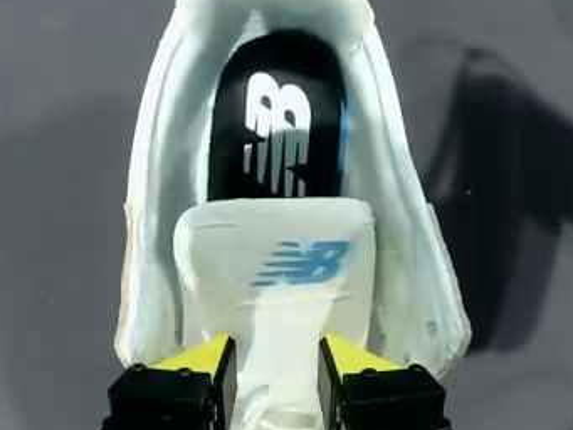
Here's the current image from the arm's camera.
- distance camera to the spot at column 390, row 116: 10 cm
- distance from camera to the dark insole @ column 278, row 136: 15 cm
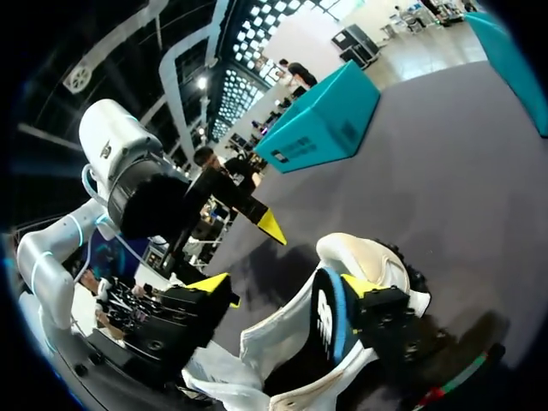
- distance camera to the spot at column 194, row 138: 671 cm
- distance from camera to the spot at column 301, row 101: 64 cm
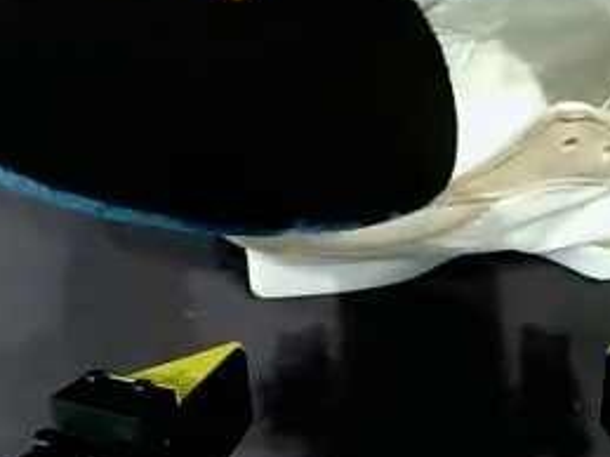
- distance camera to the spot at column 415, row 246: 15 cm
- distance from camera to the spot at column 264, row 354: 22 cm
